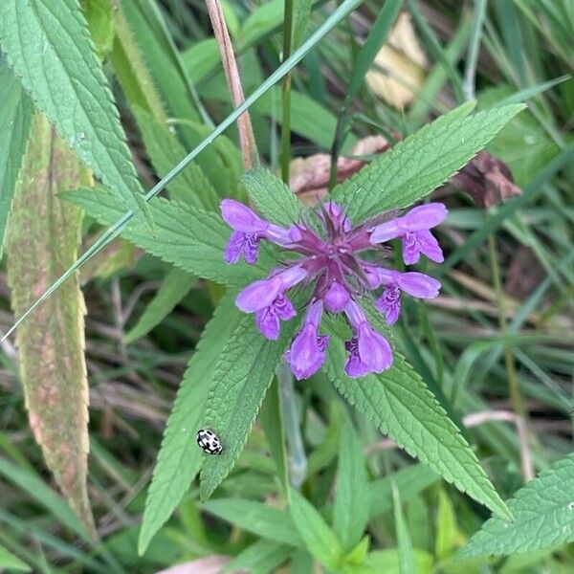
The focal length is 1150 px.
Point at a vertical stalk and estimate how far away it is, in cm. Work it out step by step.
Pixel: (503, 331)
Edge pixels: (490, 235), (522, 419)
Size in pixels = √((522 - 490)² + (419 - 235)²) = 187 px
Actual size ≈ 3.3 cm
Distance from the camera = focal length × actual size / size in pixels = 1150 × 3.3 / 187 = 20.3 cm
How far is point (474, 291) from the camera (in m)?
0.223
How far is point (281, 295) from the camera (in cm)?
12.8
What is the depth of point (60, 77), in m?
0.116
